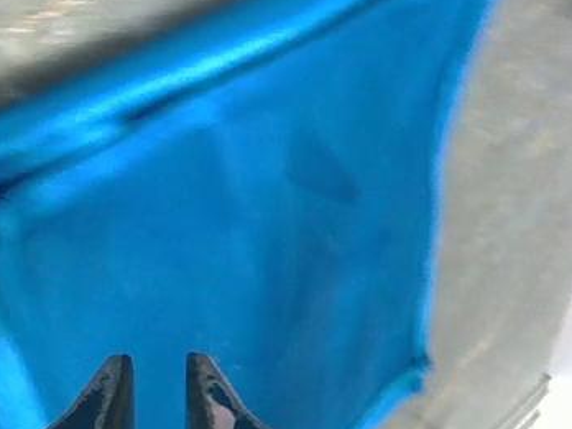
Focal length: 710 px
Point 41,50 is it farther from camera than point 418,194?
Nope.

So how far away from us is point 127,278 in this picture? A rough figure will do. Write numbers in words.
Nineteen centimetres.

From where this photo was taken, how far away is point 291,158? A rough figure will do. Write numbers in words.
Twenty-three centimetres.

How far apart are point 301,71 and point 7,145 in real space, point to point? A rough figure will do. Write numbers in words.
Ten centimetres.

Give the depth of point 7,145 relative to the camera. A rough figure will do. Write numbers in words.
Fourteen centimetres.

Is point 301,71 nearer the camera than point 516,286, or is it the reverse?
Point 301,71.

